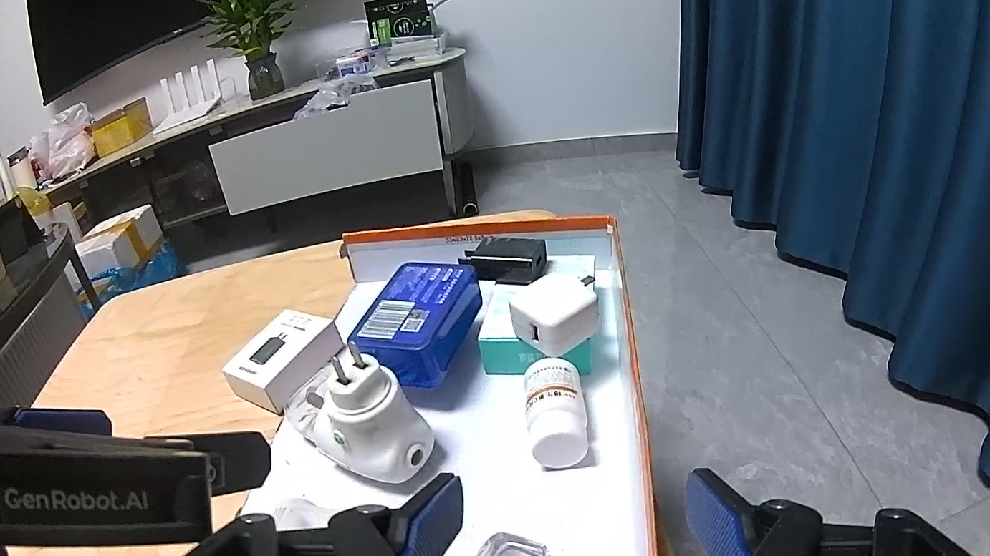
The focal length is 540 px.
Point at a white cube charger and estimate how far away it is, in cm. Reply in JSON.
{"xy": [556, 308], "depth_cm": 29.5}
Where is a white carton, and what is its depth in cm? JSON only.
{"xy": [297, 344], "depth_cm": 33.0}
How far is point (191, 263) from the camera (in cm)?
133.7
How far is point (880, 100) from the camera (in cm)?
81.9
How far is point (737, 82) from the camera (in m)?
1.233
